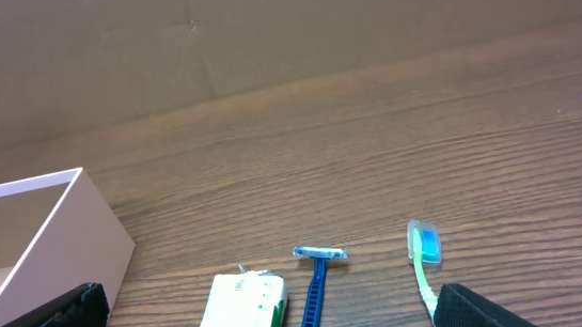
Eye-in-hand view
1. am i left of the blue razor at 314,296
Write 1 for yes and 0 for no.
1
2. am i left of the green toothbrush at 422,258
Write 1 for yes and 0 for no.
1
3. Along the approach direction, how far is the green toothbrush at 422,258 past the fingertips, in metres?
Approx. 0.15 metres.
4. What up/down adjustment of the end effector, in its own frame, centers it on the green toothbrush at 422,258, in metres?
The gripper should go 0.10 metres down.
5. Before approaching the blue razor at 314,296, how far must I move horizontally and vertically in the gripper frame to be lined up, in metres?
The gripper should go 0.04 metres right and 0.12 metres down.
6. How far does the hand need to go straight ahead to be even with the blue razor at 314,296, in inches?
Roughly 5 inches ahead of the tips.
